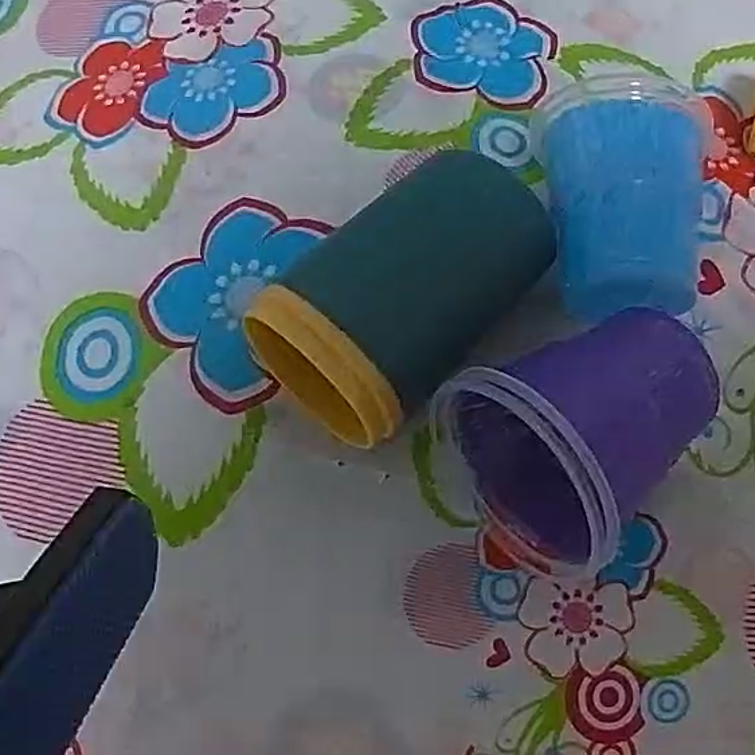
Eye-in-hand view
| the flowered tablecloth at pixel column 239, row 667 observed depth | 250 millimetres |
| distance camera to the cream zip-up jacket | No cream zip-up jacket visible |
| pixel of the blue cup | column 625, row 204 |
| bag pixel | Not found |
